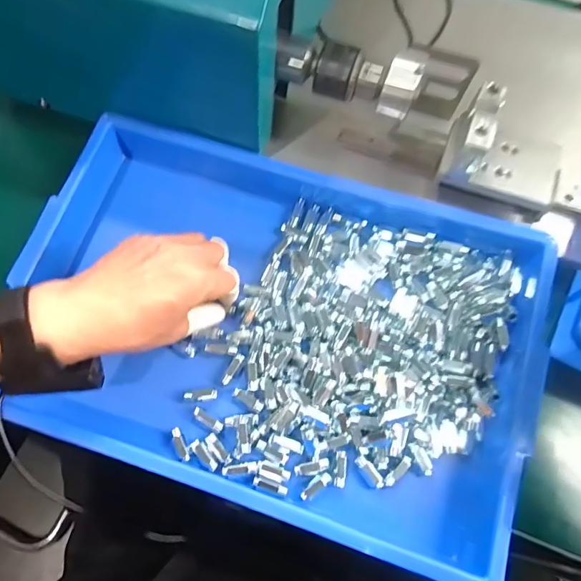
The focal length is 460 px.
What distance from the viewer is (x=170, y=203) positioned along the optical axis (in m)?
0.450

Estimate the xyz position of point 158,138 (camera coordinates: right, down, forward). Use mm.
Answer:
(-130, -142, 445)

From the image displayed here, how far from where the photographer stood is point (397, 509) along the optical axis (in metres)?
0.361

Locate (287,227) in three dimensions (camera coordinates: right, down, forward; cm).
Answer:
(-0.6, -5.6, 44.1)

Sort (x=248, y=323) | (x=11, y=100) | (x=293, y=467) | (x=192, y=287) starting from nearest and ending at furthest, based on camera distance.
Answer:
(x=192, y=287)
(x=293, y=467)
(x=248, y=323)
(x=11, y=100)

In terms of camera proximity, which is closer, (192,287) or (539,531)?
(192,287)

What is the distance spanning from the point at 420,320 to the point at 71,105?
0.422 m

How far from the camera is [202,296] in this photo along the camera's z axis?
1.084ft

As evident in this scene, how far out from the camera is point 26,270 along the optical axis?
0.371 metres

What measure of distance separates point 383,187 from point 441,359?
167 mm

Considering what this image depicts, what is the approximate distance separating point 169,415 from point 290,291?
0.491 feet

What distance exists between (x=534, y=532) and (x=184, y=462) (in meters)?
0.314

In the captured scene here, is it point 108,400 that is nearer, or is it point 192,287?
point 192,287

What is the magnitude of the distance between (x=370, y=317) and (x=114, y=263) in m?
0.213

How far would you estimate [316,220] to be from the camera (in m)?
0.449

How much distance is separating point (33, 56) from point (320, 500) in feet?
1.621

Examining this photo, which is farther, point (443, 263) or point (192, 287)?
point (443, 263)

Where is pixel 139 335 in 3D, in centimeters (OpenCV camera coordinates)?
(-10.6, 3.3, 30.7)

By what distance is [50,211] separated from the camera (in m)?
0.390

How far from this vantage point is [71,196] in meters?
0.403

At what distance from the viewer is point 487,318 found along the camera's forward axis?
0.408 m

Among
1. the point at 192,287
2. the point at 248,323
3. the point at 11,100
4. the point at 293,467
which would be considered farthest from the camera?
the point at 11,100

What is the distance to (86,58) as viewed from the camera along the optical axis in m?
0.464
